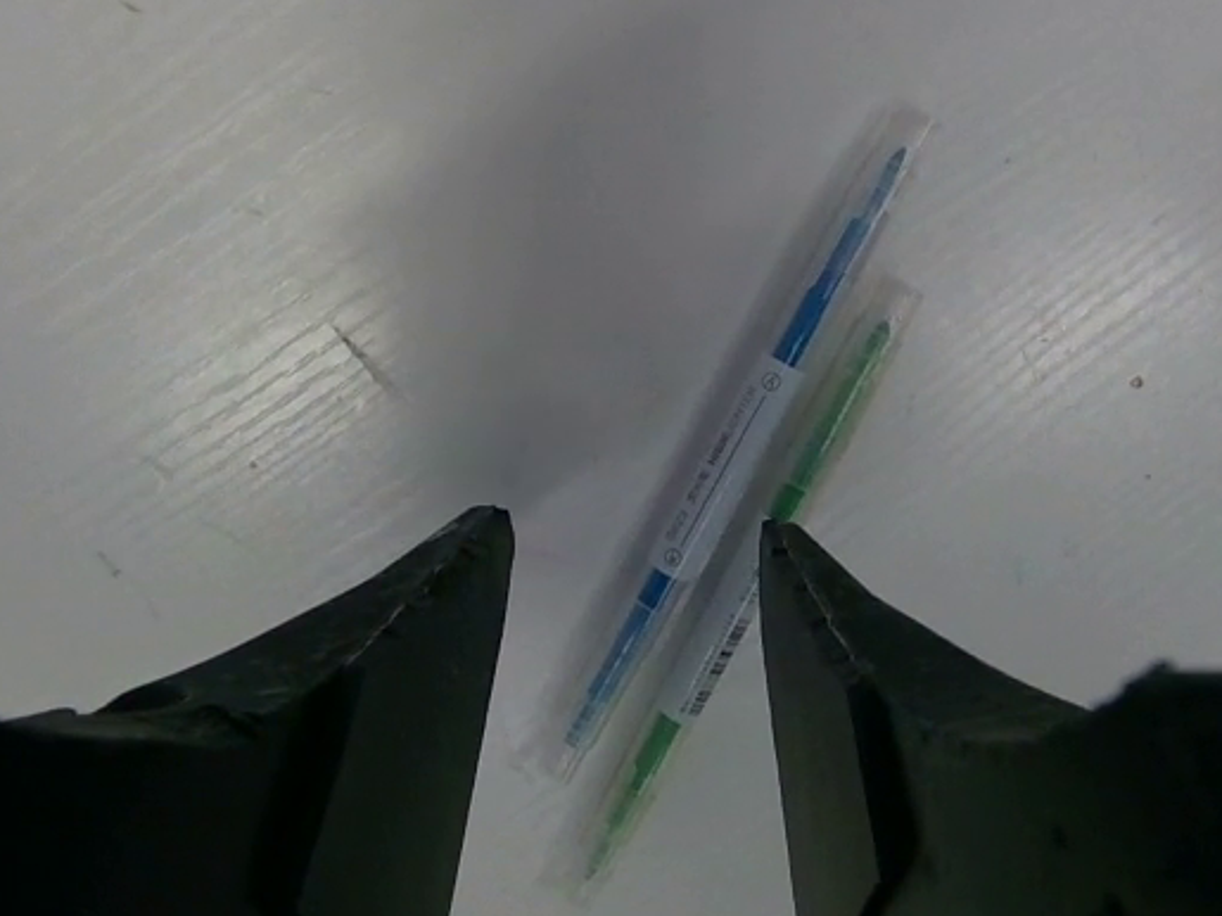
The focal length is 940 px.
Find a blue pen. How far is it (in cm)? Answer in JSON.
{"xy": [727, 468], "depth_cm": 19.2}
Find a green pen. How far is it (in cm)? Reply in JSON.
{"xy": [869, 345], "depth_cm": 19.0}
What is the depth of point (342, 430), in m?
0.178
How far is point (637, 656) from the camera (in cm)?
20.1
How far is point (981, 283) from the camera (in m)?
0.191
